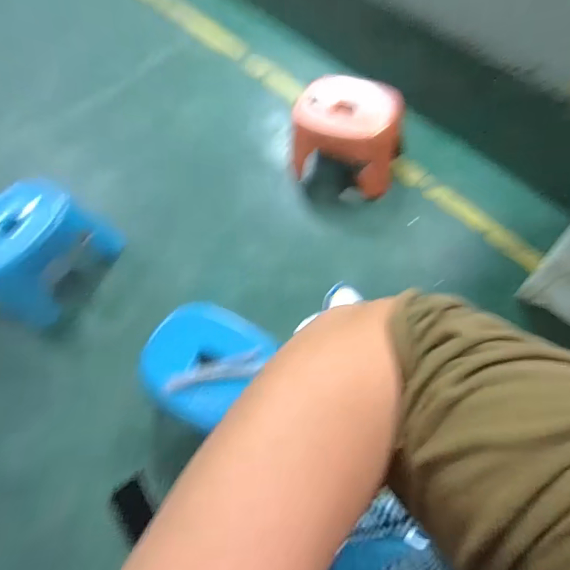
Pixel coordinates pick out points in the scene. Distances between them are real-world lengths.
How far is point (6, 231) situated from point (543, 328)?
127.7 cm

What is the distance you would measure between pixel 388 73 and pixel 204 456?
198.5 centimetres

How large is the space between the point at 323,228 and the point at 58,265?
2.206 ft

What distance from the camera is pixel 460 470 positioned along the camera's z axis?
0.532 ft

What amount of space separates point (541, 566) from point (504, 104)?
170.1 cm

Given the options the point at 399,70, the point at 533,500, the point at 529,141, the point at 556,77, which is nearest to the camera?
the point at 533,500

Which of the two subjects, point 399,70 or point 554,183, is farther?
point 399,70

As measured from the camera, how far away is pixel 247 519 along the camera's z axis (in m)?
0.154

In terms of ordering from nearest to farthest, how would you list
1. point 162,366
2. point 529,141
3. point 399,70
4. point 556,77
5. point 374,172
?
point 162,366
point 374,172
point 556,77
point 529,141
point 399,70

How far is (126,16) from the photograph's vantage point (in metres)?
1.734

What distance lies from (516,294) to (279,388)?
983mm

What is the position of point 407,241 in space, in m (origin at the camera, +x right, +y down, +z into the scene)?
(0.321, -0.115, 1.012)

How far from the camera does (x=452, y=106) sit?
5.399ft

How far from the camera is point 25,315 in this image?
1052mm

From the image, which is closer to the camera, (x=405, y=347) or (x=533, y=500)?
(x=533, y=500)

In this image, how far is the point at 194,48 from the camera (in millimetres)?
1630

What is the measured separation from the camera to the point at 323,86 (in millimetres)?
1054

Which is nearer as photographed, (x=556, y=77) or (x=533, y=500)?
(x=533, y=500)

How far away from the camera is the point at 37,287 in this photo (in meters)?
1.049

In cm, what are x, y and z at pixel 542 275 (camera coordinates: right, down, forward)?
(60.5, -2.5, 88.2)

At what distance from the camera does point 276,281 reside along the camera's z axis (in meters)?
1.074

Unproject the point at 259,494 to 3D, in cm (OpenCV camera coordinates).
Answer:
(-0.8, 7.9, 15.9)

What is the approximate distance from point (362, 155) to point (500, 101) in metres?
0.813
